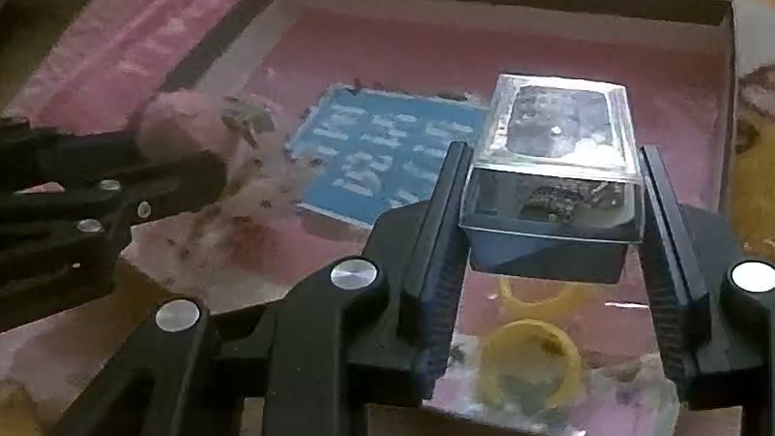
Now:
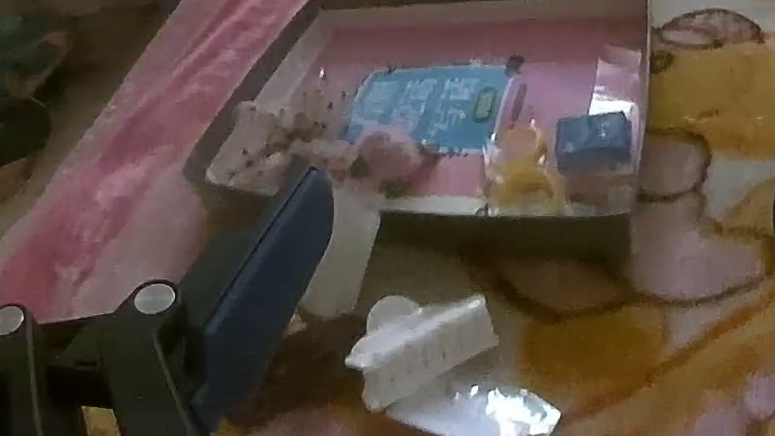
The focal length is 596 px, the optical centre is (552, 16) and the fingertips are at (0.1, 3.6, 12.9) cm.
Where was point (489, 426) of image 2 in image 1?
out of view
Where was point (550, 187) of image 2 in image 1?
[561, 348]
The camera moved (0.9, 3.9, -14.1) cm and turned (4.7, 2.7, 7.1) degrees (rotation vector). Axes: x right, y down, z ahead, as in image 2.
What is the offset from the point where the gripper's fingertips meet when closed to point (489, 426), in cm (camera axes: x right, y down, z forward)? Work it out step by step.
In image 1: out of view, so can't triangulate
Depth by eye ≈ 20.6 cm
Right of the camera ≈ -2.6 cm
Down from the camera ≈ 17.2 cm
From the fingertips = (right, down, depth) - fingertips = (-2.6, 17.2, 20.6) - (0.1, 3.6, 12.9) = (-2.7, 13.6, 7.7) cm
Is that point where the fingertips would close? no
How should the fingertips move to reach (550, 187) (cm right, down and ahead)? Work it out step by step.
In image 1: (561, 348)
Lens distortion: too large to triangulate
Depth by eye ≈ 32.2 cm
Right of the camera ≈ -0.1 cm
Down from the camera ≈ 9.5 cm
From the fingertips = (right, down, depth) - fingertips = (-0.1, 9.5, 32.2) - (0.1, 3.6, 12.9) = (-0.2, 5.9, 19.3) cm
Is that point where the fingertips would close? no
